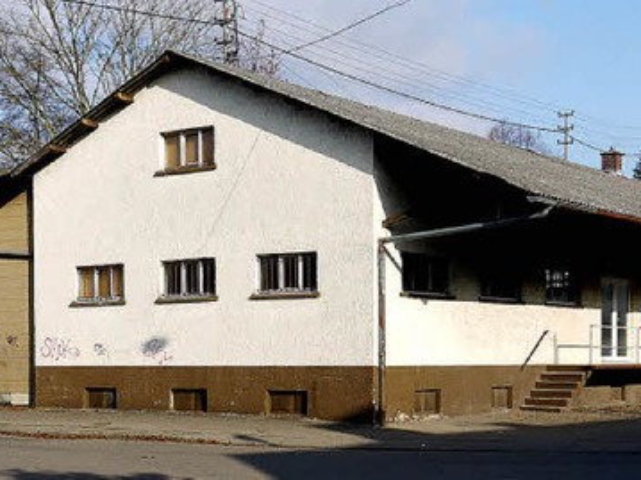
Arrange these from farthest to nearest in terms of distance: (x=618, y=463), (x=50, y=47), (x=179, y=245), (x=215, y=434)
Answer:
(x=50, y=47)
(x=179, y=245)
(x=215, y=434)
(x=618, y=463)

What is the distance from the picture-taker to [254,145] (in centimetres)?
2341

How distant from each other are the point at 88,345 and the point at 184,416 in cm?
334

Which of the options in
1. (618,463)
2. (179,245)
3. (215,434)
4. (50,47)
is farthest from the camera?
(50,47)

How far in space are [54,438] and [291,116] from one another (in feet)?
23.6

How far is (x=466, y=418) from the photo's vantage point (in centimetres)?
2330

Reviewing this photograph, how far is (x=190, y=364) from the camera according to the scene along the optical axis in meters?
24.1

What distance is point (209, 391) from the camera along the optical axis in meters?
23.8

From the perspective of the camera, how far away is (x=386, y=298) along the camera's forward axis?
71.4 feet

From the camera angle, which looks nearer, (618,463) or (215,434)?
(618,463)

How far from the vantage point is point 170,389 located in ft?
80.1

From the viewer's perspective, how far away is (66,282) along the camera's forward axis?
2628 centimetres

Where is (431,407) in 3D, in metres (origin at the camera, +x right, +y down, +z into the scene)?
(1.99, 3.03, 23.09)

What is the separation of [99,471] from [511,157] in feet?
50.8

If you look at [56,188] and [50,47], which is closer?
[56,188]

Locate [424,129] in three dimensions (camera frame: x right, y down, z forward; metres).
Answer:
(2.21, -2.37, 27.38)

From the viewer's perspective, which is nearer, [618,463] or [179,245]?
[618,463]

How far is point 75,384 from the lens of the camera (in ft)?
85.2

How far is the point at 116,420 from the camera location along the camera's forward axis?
23.0 meters

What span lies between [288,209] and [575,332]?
26.7 ft

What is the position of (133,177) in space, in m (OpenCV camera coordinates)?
(-3.72, -1.24, 25.21)

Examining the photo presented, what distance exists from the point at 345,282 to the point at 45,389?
799 centimetres

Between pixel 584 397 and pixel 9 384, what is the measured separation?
12223 mm
